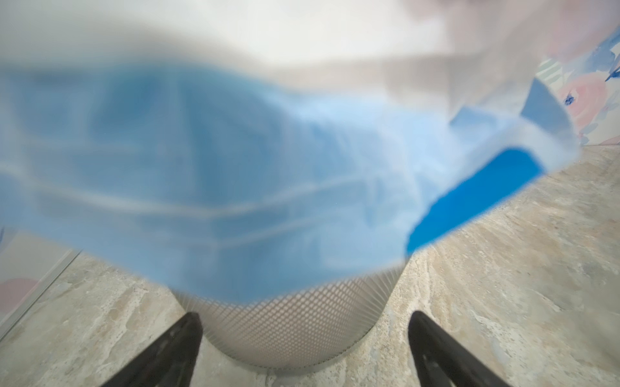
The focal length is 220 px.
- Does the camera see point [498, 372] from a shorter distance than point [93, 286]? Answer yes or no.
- Yes.
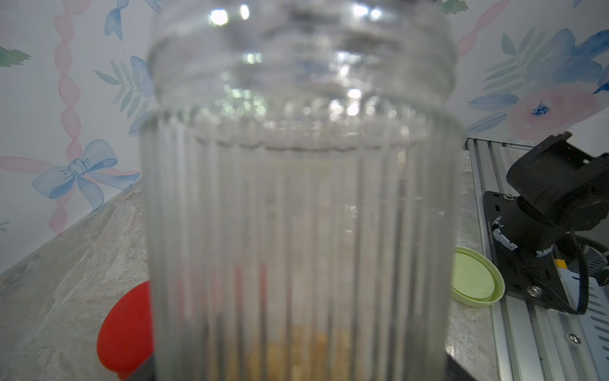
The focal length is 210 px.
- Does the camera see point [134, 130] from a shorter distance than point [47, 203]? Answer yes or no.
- No.
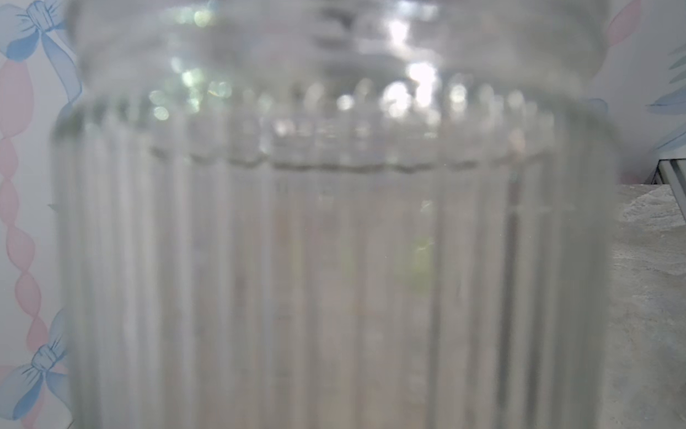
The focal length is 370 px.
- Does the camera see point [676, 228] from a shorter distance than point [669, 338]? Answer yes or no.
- No.
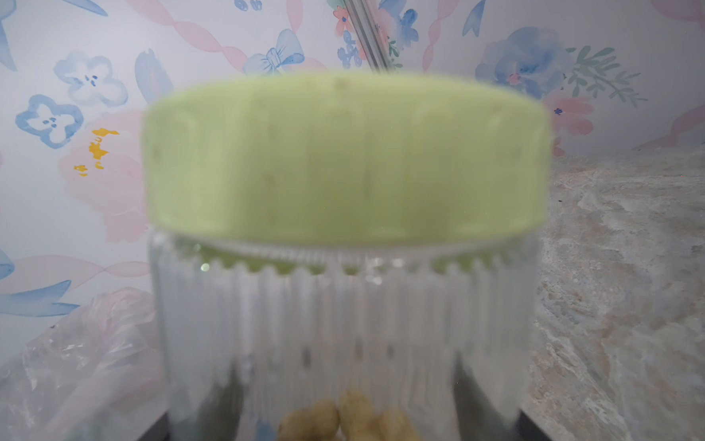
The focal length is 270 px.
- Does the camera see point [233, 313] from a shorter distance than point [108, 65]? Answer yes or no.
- Yes.
